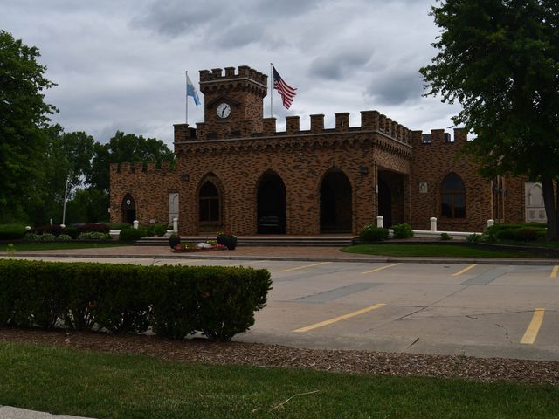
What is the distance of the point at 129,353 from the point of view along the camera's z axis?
7.16 m

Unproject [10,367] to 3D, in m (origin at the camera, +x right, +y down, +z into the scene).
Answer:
(-2.82, 1.66, 6.21)

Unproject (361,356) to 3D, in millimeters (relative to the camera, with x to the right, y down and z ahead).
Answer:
(945, 1702, 6836)

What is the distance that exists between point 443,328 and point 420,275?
347 inches

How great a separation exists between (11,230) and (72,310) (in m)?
35.4

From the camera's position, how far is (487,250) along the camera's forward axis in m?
24.5

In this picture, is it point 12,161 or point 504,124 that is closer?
point 504,124

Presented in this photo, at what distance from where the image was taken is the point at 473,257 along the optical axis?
899 inches

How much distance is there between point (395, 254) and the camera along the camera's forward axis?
24.2 meters

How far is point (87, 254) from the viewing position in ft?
93.2

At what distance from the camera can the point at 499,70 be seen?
2220 centimetres

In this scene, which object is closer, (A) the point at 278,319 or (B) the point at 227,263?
(A) the point at 278,319

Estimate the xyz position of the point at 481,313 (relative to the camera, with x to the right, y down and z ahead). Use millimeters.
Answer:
(3493, 1803, 10211)

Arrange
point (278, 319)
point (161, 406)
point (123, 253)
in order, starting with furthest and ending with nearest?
point (123, 253) → point (278, 319) → point (161, 406)

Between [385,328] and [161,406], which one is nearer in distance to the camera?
[161,406]

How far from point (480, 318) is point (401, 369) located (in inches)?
162

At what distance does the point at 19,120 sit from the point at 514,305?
3458cm

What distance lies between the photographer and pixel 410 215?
133ft

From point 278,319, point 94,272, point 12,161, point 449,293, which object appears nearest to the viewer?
point 94,272

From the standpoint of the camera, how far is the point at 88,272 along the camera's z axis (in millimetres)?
8180

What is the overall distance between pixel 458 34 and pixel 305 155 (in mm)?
14036

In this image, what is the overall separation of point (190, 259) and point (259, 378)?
1934 centimetres

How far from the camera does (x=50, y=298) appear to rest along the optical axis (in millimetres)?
8508
